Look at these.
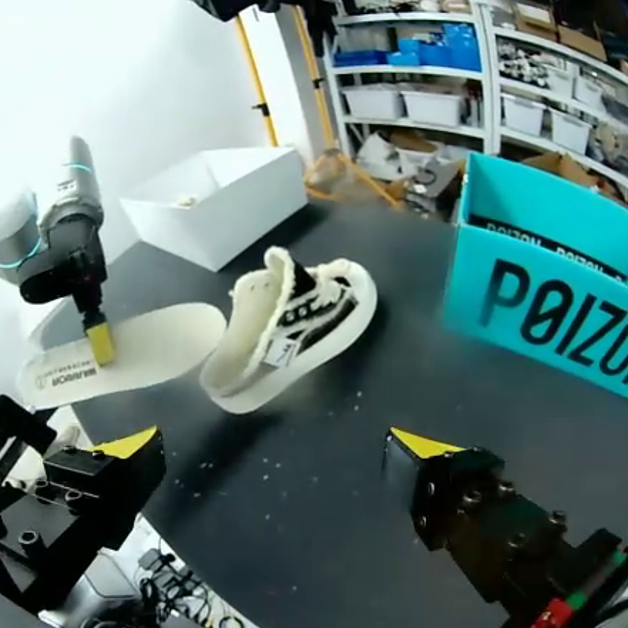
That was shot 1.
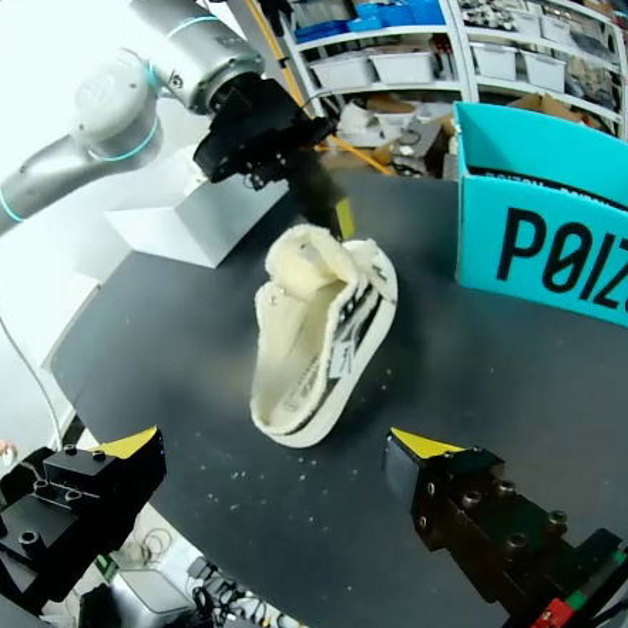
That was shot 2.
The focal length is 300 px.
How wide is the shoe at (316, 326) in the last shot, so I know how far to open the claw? 12.6 cm
